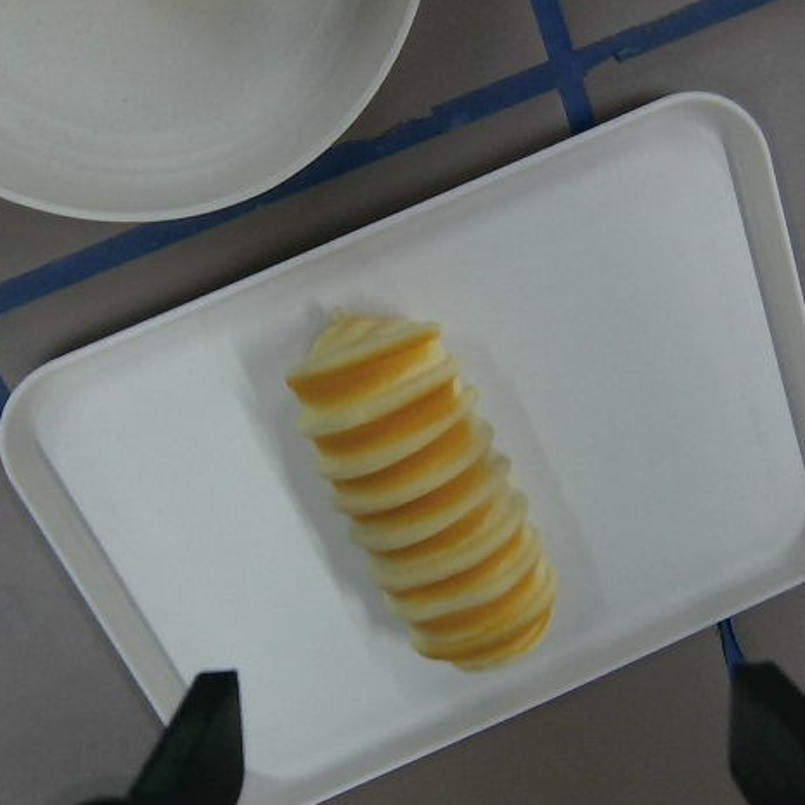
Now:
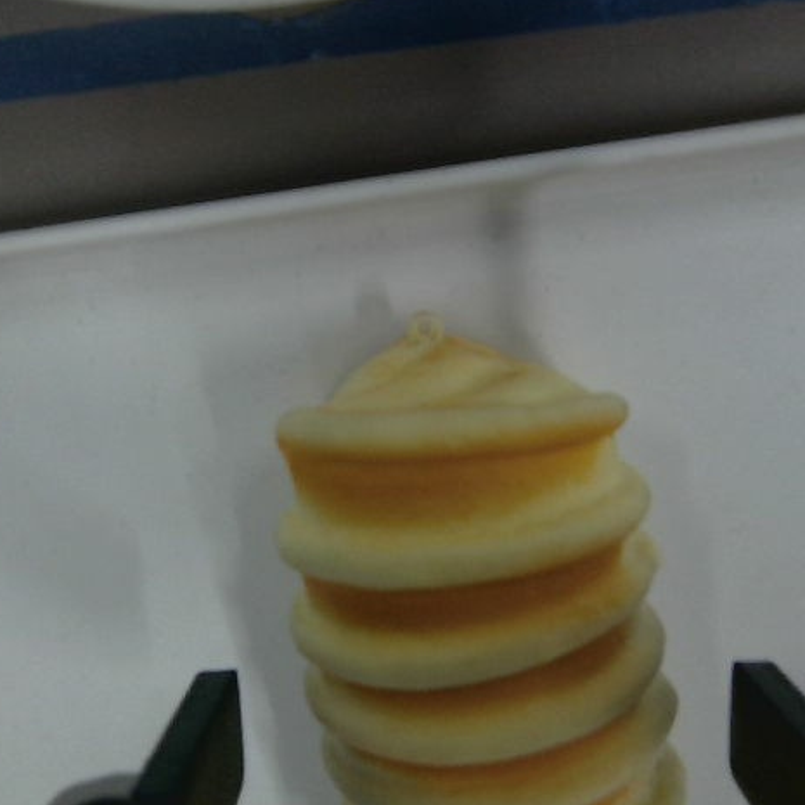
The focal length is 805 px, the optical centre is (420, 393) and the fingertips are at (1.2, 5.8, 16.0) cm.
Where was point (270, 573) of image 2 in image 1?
[299, 452]
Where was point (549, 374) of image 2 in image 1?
[399, 320]
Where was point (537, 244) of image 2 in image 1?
[384, 264]
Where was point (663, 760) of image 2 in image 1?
[509, 490]
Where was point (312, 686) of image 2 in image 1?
[334, 497]
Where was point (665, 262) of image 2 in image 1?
[446, 255]
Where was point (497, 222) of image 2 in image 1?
[361, 259]
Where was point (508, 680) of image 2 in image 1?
[414, 455]
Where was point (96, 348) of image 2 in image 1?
[189, 366]
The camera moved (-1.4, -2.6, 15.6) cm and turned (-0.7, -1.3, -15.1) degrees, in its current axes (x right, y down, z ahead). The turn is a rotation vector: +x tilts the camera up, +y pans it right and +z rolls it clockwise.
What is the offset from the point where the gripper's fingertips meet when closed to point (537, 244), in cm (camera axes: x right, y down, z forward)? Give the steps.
Same point in image 1: (384, 264)
Lens distortion: small
With the camera's turn undone = (384, 264) rotated by (0.7, 1.3, 15.1) degrees = (438, 251)
Disparity in x = 438 - 537 = -99 px
Pixels from centre = 438 - 420 = 18 px
Depth = (focal length · move right - pixels from centre · move ahead) / disparity = (805 · (-1.4) - 18 · 15.6) / (-99) = (-1127 - 280.8) / (-99) = -1407.8 / (-99) = 14.2 cm
Right of the camera = (x - centre x) · depth / focal length = (537 - 420) · 14.2 / 805 = 2.1 cm
Down from the camera = (y - centre y) · depth / focal length = (244 - 393) · 14.2 / 805 = -2.6 cm
Offset = (right, down, depth) - fingertips = (2.1, -2.6, 14.2) - (1.2, 5.8, 16.0) = (0.9, -8.4, -1.8) cm
Between the fingers? no
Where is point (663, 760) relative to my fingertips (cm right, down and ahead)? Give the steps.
Same point in image 1: (509, 490)
Lens distortion: small
With the camera's turn undone = (509, 490) rotated by (0.7, 1.3, 15.1) degrees = (500, 503)
Disparity in y = 503 - 760 = -257 px
Pixels from centre = 503 - 393 = 110 px
Depth = (focal length · move down - pixels from centre · move ahead) / disparity = (805 · (-2.6) - 110 · 15.6) / (-257) = (-2093 - 1716) / (-257) = -3809 / (-257) = 14.8 cm
Right of the camera = (x - centre x) · depth / focal length = (663 - 420) · 14.8 / 805 = 4.5 cm
Down from the camera = (y - centre y) · depth / focal length = (760 - 393) · 14.8 / 805 = 6.7 cm
Offset = (right, down, depth) - fingertips = (4.5, 6.7, 14.8) - (1.2, 5.8, 16.0) = (3.3, 0.9, -1.2) cm
Between the fingers? maybe
